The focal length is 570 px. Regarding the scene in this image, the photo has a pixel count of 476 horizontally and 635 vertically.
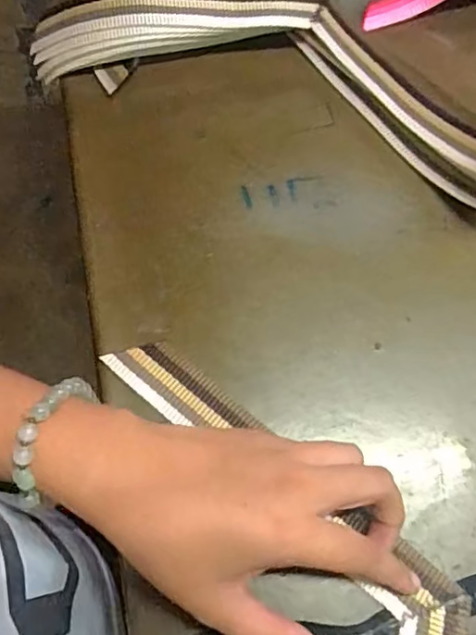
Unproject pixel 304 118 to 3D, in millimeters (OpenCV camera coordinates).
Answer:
(45, -135, 381)

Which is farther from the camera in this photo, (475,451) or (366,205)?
(366,205)

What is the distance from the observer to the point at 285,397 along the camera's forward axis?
1.019 feet

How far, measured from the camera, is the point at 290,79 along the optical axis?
39.1cm

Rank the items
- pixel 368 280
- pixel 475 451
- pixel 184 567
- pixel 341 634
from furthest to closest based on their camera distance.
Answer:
pixel 368 280
pixel 475 451
pixel 341 634
pixel 184 567

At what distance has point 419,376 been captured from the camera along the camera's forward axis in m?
0.32

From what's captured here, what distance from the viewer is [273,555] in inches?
9.28

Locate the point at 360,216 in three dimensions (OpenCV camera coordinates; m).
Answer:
(0.077, -0.064, 0.352)

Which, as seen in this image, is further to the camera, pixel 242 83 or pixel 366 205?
pixel 242 83

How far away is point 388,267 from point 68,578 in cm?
24.0

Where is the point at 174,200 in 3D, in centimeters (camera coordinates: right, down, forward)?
(-4.0, -7.4, 35.8)

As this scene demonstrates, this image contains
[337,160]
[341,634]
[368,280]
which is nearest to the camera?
[341,634]

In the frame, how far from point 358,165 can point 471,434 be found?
0.18 metres

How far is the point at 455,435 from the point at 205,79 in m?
0.29

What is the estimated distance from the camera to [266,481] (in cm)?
24.3

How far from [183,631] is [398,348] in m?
0.18

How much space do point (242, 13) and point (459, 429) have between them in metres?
0.30

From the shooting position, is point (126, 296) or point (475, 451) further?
point (126, 296)

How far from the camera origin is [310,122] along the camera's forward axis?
38.1cm

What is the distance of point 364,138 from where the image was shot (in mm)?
373

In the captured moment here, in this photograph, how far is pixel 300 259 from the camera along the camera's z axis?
34.4 cm

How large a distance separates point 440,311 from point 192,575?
20.0cm

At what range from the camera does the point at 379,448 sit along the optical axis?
0.30 m
